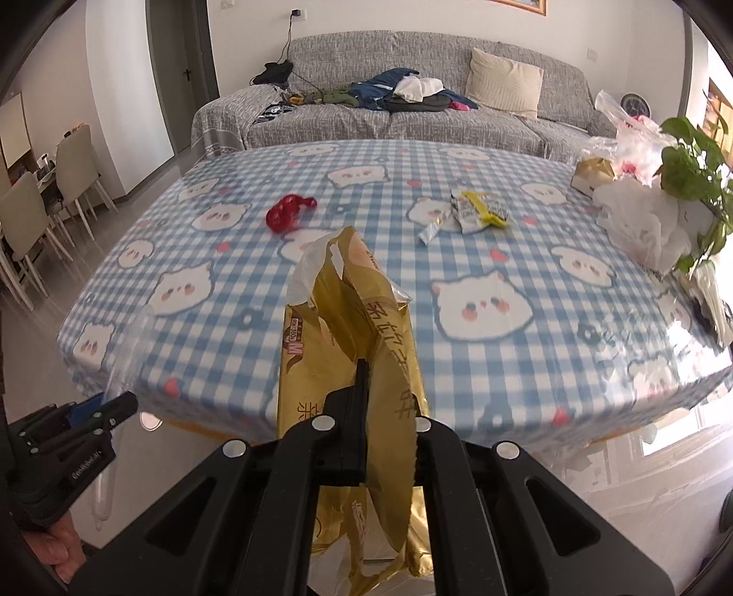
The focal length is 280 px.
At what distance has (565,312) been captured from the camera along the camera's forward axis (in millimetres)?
248

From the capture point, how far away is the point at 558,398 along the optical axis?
19.1 cm

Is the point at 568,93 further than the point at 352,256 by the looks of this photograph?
Yes

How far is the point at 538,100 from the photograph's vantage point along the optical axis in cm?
112.4

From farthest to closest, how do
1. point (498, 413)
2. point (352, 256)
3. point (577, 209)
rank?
1. point (577, 209)
2. point (498, 413)
3. point (352, 256)

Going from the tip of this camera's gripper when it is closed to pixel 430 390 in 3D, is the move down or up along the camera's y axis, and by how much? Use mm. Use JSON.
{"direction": "down", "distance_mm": 34}

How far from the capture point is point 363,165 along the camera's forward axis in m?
0.48

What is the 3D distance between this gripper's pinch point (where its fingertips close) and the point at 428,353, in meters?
0.11

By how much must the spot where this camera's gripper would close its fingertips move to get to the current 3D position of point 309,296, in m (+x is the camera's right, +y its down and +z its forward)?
(-0.036, -0.037, 0.022)

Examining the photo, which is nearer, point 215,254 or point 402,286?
point 402,286

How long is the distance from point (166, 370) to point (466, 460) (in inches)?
10.77

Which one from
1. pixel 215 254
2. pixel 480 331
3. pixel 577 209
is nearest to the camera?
pixel 480 331

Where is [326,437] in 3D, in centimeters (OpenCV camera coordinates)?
(-1.4, 4.1, 7.6)

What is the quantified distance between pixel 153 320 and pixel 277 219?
202 millimetres

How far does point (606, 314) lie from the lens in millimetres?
243

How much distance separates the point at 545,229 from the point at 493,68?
141.4 centimetres

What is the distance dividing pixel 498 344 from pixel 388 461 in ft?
0.63

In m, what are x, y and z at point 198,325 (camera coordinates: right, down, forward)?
(-0.180, 0.027, 0.250)

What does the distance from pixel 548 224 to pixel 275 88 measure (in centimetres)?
161.3

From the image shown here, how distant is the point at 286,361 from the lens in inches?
6.22

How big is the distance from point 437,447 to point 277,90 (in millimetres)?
1785

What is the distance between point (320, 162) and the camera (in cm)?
49.8

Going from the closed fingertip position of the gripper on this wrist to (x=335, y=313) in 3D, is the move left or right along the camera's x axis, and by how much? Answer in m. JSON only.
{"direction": "left", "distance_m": 0.020}

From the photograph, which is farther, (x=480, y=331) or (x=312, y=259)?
(x=480, y=331)

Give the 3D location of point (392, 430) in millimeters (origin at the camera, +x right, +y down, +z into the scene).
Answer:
(5, 38, 75)

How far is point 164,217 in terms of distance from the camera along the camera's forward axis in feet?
1.35

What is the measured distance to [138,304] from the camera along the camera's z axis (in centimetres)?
27.1
